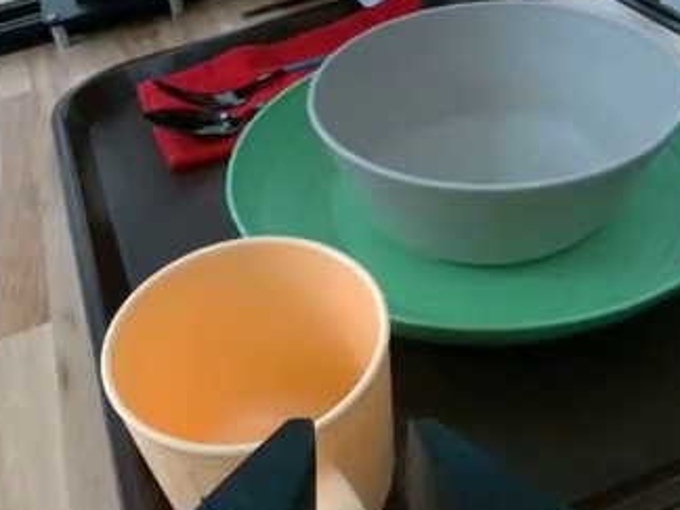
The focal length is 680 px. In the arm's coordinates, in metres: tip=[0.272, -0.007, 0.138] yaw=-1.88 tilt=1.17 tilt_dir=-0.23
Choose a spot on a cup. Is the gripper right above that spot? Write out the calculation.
Cup: at (244, 376)
Spot straight below the gripper: below the picture
Offset right in the picture: about -0.055 m
Offset up in the picture: about 0.115 m
Picture right, in the arm's axes = (cos(yaw), sin(yaw)) = (cos(-1.88), sin(-1.88)) = (-0.304, -0.953)
Picture up, in the arm's axes = (-sin(yaw), cos(yaw)) = (0.953, -0.304)
Move = offset right * picture right + offset up * picture up = -0.055 * (-0.304, -0.953) + 0.115 * (0.953, -0.304) = (0.126, 0.017) m
Goal = tip + move = (0.272, -0.007) + (0.126, 0.017) = (0.398, 0.010) m
Length of the move = sqrt(0.126^2 + 0.017^2) = 0.127 m
Lined up (within 0.02 m)? 0.127 >= 0.02, so no
